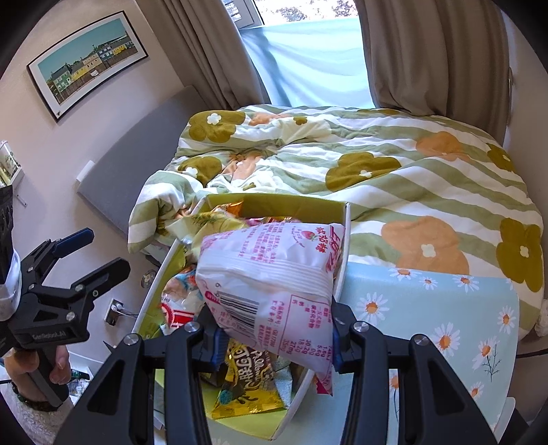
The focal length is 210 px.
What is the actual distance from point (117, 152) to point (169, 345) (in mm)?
1254

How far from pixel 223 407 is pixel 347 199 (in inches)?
23.62

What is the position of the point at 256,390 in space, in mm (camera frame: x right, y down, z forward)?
(-20, 175, 188)

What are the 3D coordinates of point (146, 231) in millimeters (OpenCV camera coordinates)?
(-488, -9, 700)

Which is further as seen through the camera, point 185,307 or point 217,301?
point 185,307

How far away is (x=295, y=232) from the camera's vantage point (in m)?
0.097

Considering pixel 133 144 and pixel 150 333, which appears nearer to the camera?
pixel 150 333

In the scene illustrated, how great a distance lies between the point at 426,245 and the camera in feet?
1.556

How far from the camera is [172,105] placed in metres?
1.099

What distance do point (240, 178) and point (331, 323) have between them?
87.3cm

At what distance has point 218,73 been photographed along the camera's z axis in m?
1.038

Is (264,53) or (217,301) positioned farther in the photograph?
(264,53)

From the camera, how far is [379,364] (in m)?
0.054

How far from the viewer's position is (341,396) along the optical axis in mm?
229

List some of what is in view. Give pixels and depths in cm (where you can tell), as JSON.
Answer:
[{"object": "box", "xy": [344, 239]}, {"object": "pink bag", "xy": [271, 274], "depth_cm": 8.1}]

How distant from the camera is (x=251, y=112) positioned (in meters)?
1.048

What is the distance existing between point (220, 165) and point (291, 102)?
841 mm

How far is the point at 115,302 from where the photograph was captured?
1001mm
